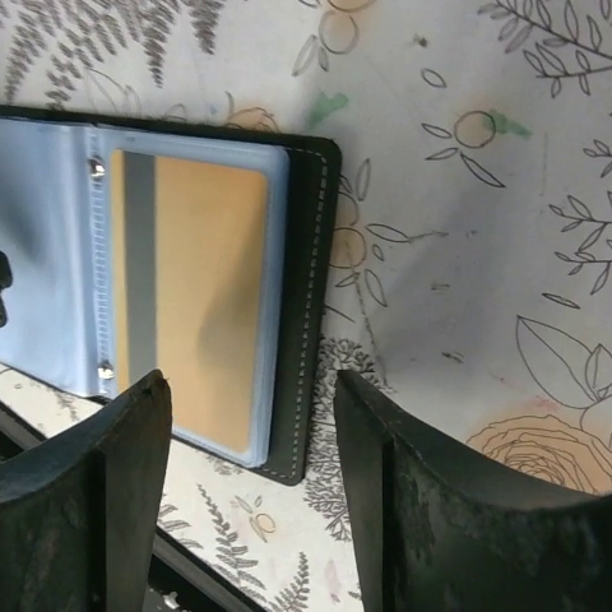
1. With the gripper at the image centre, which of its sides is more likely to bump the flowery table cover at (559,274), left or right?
Right.
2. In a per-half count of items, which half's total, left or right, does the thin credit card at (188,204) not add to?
Right.
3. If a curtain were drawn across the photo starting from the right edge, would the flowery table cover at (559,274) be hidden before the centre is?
Yes.
